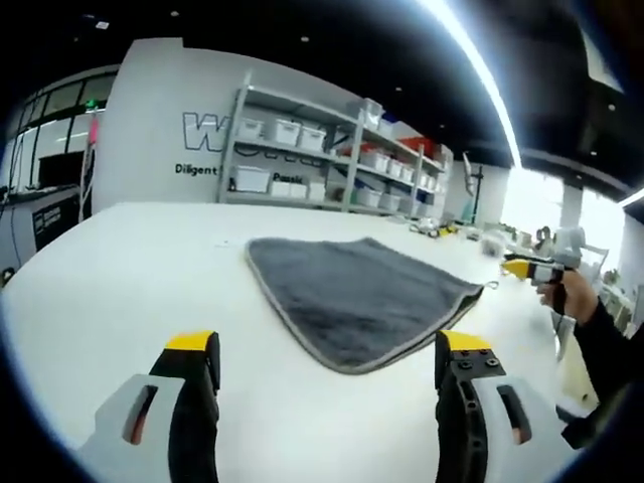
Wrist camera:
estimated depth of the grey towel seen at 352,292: 0.283 m
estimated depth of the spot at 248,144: 2.031 m
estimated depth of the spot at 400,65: 2.028 m
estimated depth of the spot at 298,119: 2.455 m
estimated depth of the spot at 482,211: 4.443 m
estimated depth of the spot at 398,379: 0.154 m
